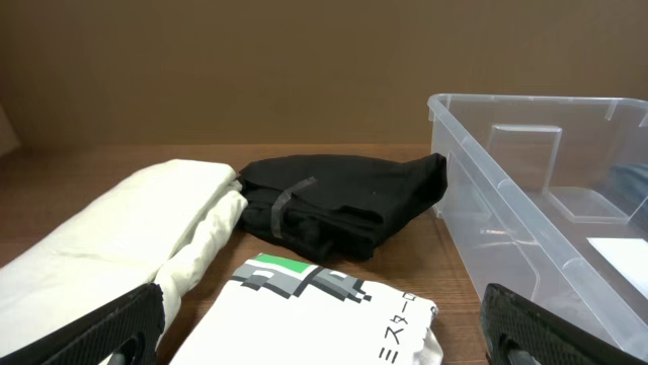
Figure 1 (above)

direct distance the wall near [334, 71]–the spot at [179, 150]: 31.1 centimeters.
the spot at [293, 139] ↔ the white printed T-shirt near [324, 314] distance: 41.2 centimeters.
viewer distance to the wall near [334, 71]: 56.0 centimeters.
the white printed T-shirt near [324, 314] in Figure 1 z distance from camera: 25.5 centimeters.
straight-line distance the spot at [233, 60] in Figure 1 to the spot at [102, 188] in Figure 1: 28.5 centimeters.
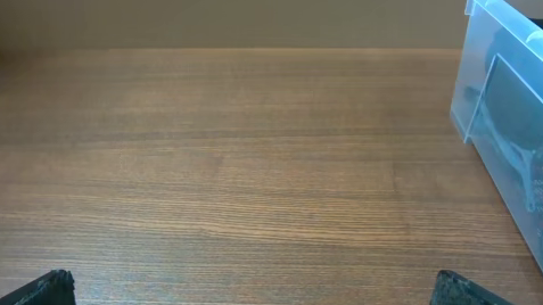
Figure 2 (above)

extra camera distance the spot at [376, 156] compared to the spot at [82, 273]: 10.5 centimeters.
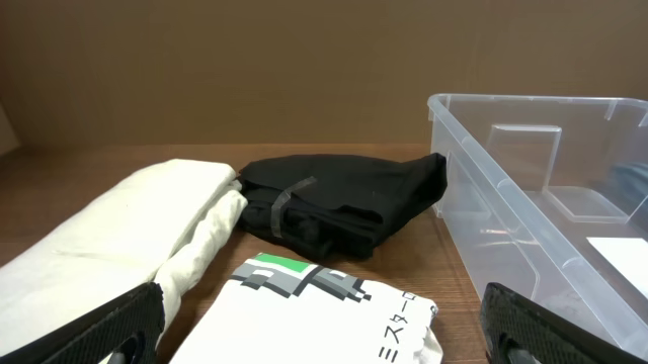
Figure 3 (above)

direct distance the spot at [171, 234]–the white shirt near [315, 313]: 16.6 centimeters.
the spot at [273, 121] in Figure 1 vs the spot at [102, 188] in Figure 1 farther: The spot at [273, 121] in Figure 1.
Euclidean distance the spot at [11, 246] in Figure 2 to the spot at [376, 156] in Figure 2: 33.0 centimeters.
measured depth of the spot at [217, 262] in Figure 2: 27.2 centimeters.
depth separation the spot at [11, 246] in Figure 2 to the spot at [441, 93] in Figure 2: 18.0 centimeters.
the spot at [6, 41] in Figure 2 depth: 60.4 centimeters.
